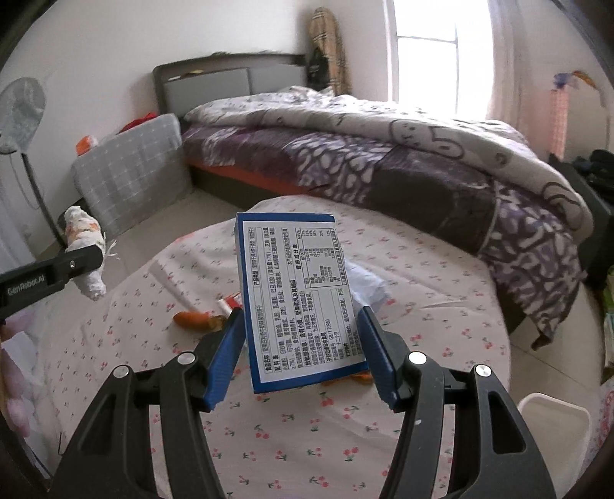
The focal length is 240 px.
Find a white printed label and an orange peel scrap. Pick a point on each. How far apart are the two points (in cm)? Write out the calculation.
White printed label: at (297, 296), depth ≈ 10.9 cm
Orange peel scrap: at (194, 319), depth ≈ 27.5 cm
Offset across the image ≈ 15.1 cm
Depth offset = 27.5 − 10.9 = 16.6 cm
Total distance = √(offset across the image² + depth offset²) = √(15.1² + 16.6²) = 22.4 cm
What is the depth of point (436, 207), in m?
0.397
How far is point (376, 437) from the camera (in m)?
0.170
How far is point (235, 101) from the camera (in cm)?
135.1
